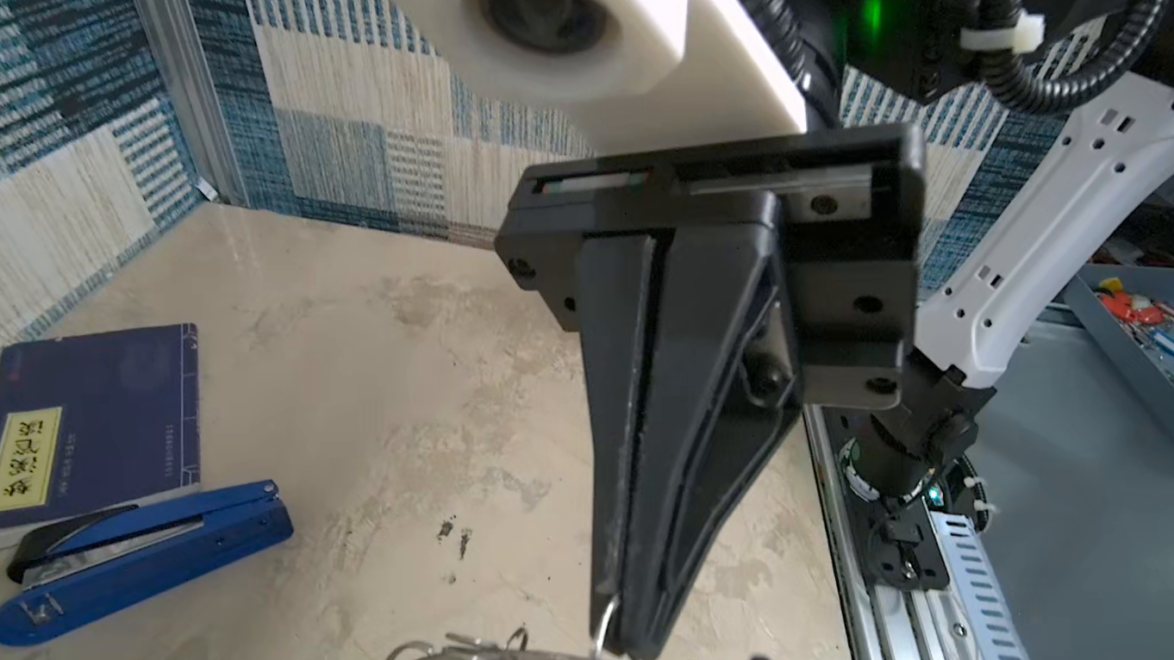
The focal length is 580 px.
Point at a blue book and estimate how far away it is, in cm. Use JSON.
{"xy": [89, 438], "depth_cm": 44.2}
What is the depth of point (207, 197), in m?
0.724
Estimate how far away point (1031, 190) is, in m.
0.383
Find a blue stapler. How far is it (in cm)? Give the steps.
Position in the image: (89, 564)
Edges: (111, 508), (148, 596)
Apparent size = sqrt((148 - 111)^2 + (596 - 508)^2) = 95 px
Physical size: about 6.2 cm
Distance from the camera = focal length * physical size / apparent size = 580 * 6.2 / 95 = 37.9 cm
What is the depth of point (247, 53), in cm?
65.3
